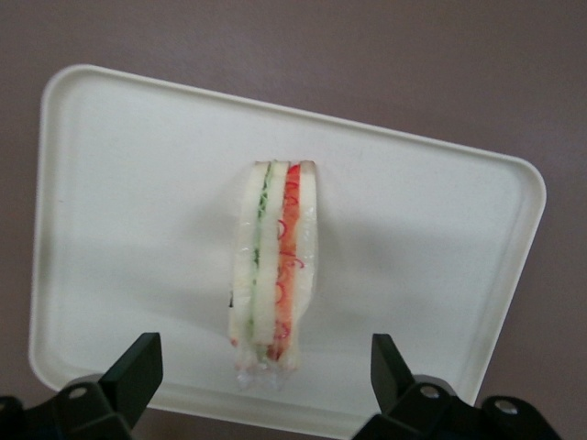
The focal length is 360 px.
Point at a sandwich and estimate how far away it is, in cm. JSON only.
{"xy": [275, 276], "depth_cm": 22.6}
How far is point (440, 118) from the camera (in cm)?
27.0
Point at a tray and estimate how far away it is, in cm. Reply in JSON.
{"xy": [111, 182], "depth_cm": 27.5}
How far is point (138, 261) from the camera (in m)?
0.289
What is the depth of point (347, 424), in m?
0.326
